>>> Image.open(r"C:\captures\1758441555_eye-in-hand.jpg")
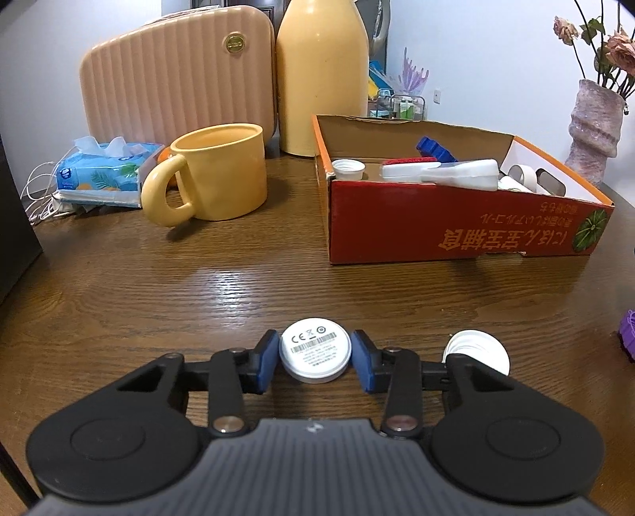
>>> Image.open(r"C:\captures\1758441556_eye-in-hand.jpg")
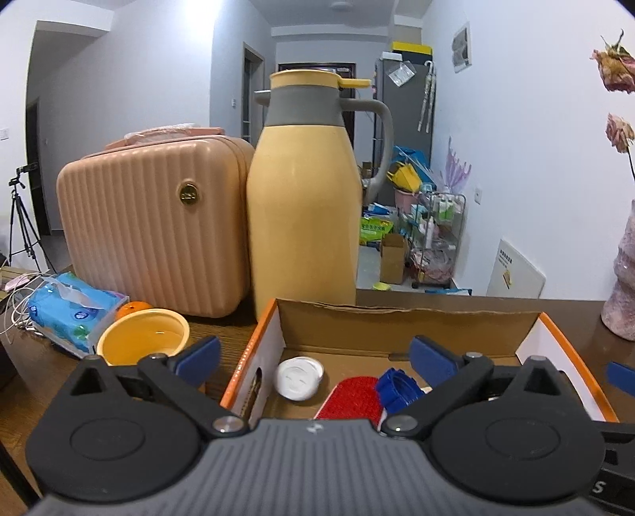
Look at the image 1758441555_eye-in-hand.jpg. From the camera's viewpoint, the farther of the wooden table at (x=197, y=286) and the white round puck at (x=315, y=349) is the wooden table.
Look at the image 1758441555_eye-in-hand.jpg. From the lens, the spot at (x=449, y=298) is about 20.0 cm away.
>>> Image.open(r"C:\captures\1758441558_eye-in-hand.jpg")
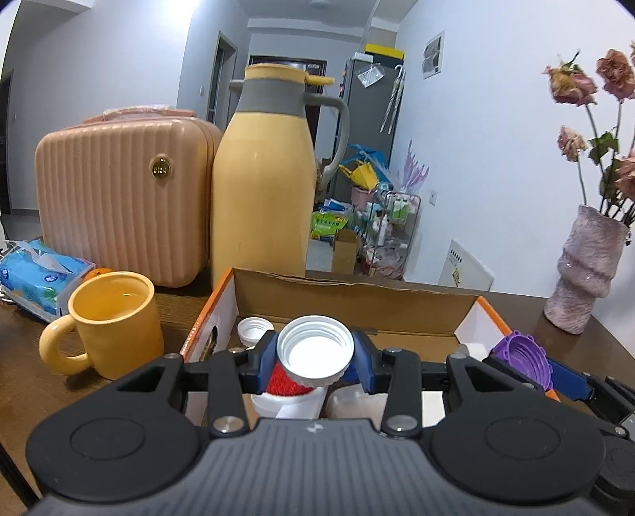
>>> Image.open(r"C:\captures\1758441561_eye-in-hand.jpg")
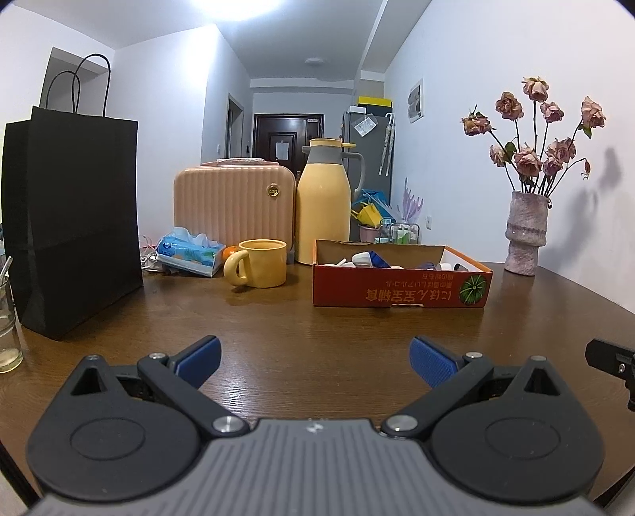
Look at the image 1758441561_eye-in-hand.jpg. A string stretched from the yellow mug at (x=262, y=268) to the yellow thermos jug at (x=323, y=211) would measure 23.3 cm.
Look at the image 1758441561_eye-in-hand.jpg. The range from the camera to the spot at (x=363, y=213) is 292.4 cm.
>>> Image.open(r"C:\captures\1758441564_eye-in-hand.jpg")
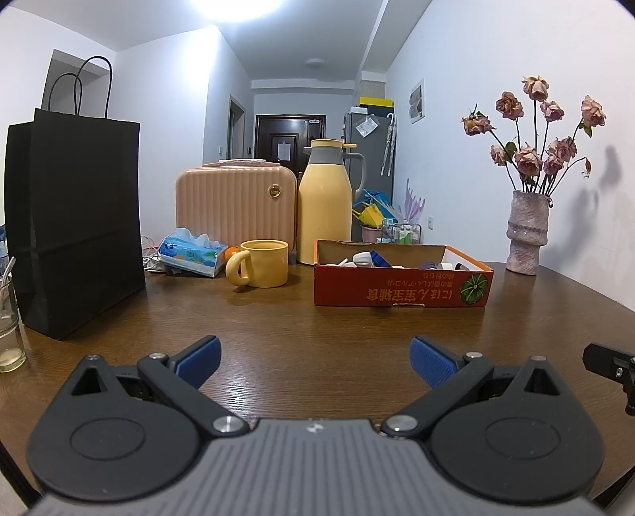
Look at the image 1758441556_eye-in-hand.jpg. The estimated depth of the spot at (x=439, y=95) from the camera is 216.3 cm.
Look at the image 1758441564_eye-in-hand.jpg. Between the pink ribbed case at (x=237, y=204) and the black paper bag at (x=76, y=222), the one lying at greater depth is the pink ribbed case.
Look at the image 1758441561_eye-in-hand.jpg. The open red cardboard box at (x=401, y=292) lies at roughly 48.0 cm from the camera.
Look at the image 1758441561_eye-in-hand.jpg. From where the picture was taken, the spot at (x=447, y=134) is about 169.3 cm away.
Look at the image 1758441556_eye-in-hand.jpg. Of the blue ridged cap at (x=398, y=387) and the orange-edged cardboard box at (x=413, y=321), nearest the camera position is the blue ridged cap.
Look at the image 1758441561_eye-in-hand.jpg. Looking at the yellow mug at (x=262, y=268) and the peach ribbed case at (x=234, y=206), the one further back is the peach ribbed case.
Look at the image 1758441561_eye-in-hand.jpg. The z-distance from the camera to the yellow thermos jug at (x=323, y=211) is 69.8 cm.
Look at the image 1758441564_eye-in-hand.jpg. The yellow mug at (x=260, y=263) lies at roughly 55.0 cm from the camera.
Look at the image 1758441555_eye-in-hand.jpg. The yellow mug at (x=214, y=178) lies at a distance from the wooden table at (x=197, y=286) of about 10.3 cm.
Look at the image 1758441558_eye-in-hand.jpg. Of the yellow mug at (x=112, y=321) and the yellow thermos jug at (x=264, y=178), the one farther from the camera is the yellow thermos jug.
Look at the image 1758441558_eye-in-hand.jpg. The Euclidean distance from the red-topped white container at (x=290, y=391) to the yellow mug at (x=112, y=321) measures 16.3 cm.
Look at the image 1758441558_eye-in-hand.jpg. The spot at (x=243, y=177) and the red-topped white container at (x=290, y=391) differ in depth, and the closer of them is the red-topped white container at (x=290, y=391).
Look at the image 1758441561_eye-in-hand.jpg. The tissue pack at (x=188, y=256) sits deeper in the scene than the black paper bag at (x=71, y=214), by 26.8 cm.
